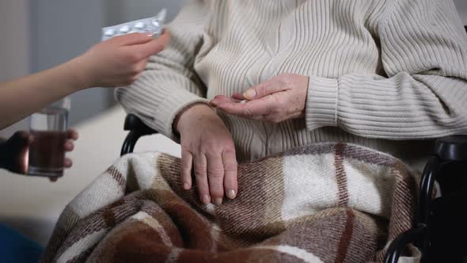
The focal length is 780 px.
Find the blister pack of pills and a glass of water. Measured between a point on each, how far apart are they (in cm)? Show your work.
Blister pack of pills: pixel (137, 27), depth ≈ 126.4 cm
Glass of water: pixel (49, 139), depth ≈ 133.5 cm
Difference across the image ≈ 24.2 cm
Depth difference = 133.5 - 126.4 = 7.1 cm
Total distance = sqrt(difference across the image^2 + depth difference^2) = sqrt(24.2^2 + 7.1^2) = 25.2 cm
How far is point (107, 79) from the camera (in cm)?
121.8
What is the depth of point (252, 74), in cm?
131.5
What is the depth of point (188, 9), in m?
1.499
